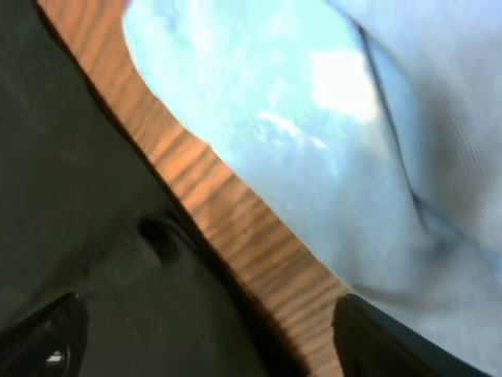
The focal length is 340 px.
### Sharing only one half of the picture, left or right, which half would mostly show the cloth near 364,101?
Right

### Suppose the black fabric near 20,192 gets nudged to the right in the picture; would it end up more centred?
Yes

